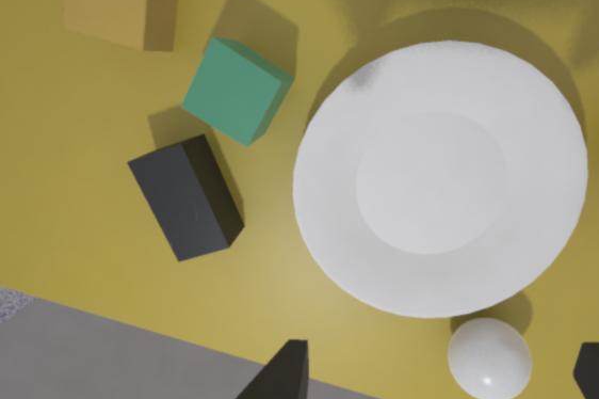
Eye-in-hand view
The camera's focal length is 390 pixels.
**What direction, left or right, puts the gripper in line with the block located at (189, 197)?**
left

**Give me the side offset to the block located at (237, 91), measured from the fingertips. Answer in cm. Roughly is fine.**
8 cm left

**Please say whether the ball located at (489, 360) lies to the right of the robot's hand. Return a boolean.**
true

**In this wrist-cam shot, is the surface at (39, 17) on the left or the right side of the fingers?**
left

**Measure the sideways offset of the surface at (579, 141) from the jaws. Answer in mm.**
84 mm right

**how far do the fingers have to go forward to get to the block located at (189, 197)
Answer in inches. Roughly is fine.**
4 in

